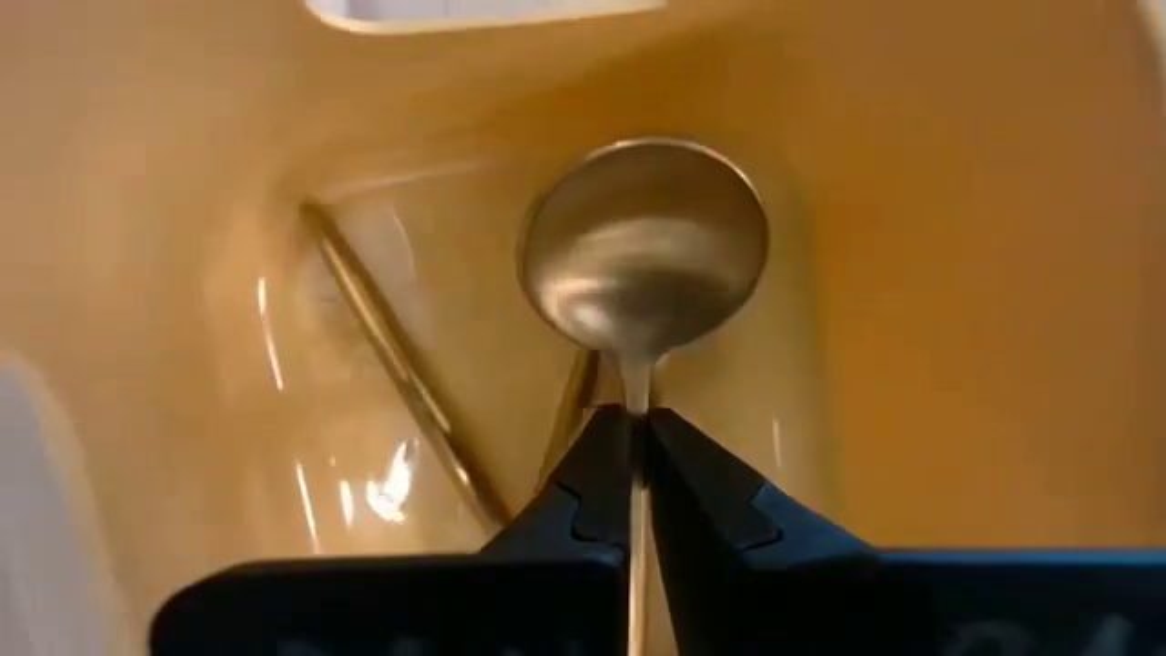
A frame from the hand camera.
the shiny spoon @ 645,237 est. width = 4.4 cm
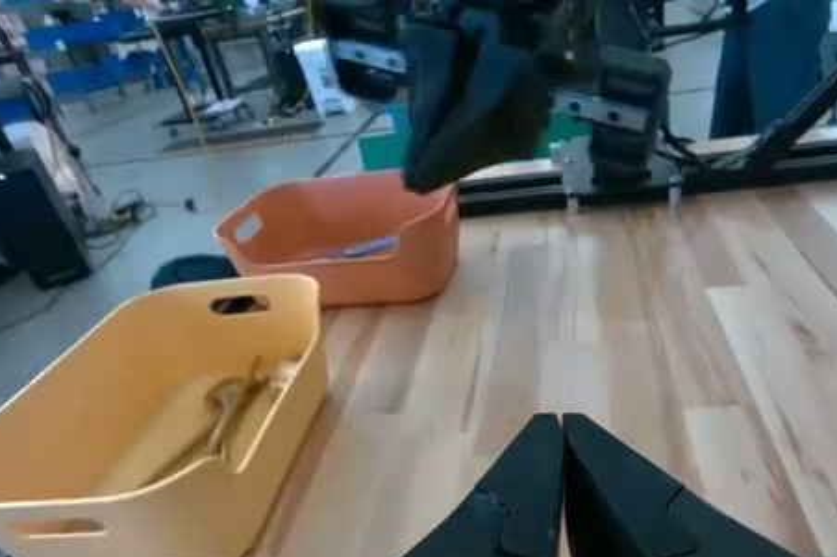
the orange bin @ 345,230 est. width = 20.4 cm
